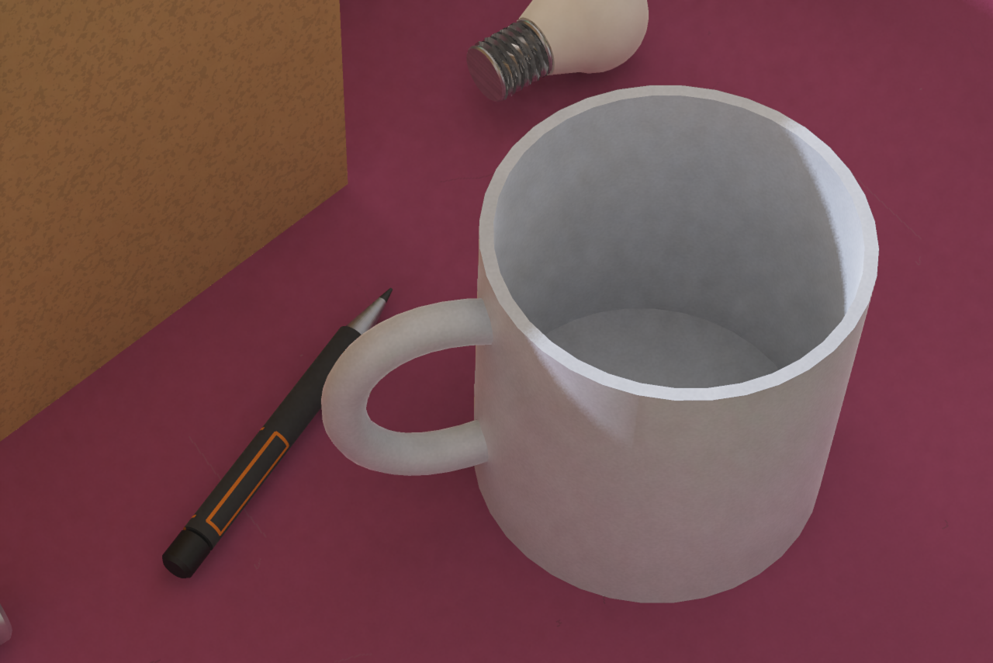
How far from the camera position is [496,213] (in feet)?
1.567

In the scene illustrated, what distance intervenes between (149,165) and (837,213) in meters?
0.157

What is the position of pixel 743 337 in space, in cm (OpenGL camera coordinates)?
(6.1, -0.1, -55.6)

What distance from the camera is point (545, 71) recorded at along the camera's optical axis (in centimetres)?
59.3

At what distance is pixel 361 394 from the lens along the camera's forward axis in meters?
0.479

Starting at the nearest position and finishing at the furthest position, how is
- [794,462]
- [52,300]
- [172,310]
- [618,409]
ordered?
1. [618,409]
2. [794,462]
3. [52,300]
4. [172,310]

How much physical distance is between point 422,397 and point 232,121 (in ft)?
0.268

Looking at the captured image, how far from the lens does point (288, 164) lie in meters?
0.559

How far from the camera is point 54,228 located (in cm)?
50.2

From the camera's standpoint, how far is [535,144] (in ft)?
1.602

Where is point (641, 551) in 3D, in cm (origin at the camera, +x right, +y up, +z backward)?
(3.2, -4.9, -49.8)

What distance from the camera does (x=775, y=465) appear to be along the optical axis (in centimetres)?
48.0

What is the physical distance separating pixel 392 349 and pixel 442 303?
0.048ft

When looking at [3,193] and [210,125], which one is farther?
[210,125]

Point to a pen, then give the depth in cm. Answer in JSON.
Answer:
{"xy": [263, 452], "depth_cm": 52.8}

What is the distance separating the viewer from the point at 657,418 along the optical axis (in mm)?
455

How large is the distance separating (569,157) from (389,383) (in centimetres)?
8.2

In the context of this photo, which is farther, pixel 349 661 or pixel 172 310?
pixel 172 310
